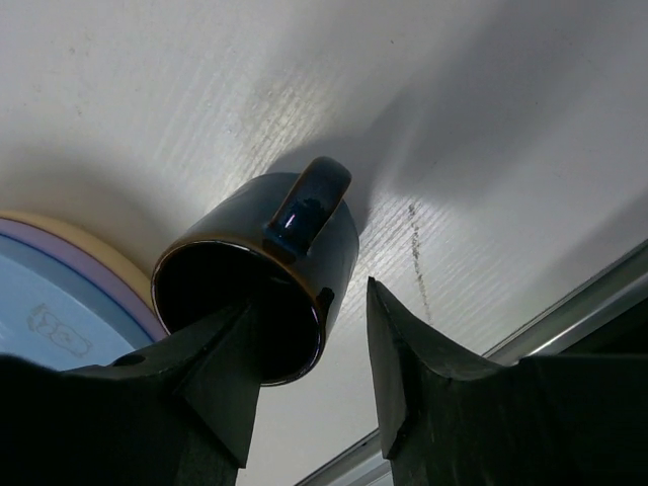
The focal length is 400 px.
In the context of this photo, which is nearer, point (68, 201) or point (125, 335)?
point (125, 335)

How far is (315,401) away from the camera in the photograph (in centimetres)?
26.4

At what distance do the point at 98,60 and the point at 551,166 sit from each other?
0.211 metres

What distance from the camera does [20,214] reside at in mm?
213

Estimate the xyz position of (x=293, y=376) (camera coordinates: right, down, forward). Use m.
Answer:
(-0.014, 0.047, 0.139)

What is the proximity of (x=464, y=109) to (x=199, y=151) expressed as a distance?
12.5 cm

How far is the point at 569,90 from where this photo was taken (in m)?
0.149

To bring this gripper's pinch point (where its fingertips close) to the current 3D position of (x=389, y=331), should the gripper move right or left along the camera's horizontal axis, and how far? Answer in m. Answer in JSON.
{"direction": "right", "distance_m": 0.019}

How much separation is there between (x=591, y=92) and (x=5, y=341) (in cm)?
38.0

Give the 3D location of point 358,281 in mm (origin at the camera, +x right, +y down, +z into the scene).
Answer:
(14, 22, 211)

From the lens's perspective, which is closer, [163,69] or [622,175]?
[622,175]

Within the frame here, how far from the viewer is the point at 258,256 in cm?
11.8

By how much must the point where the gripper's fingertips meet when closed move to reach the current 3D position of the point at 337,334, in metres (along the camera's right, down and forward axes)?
(0.009, 0.036, 0.083)

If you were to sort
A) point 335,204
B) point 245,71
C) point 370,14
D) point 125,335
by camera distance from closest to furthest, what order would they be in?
point 335,204
point 370,14
point 245,71
point 125,335

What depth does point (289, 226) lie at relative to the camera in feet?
0.399

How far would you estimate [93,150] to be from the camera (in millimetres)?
211

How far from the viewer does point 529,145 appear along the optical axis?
162 mm

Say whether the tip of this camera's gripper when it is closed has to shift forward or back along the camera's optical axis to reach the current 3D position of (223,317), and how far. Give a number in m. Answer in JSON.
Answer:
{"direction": "back", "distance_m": 0.045}

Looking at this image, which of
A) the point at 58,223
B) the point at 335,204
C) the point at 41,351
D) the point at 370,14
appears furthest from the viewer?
the point at 41,351

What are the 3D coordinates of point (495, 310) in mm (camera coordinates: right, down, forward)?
(83, 35, 201)

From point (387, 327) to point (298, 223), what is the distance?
44 millimetres

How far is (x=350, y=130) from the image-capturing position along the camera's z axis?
175 mm

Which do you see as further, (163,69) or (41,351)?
(41,351)

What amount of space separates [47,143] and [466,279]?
0.774ft

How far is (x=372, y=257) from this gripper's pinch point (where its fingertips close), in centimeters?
6.0

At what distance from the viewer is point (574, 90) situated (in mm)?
149

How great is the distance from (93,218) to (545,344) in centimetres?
26.0
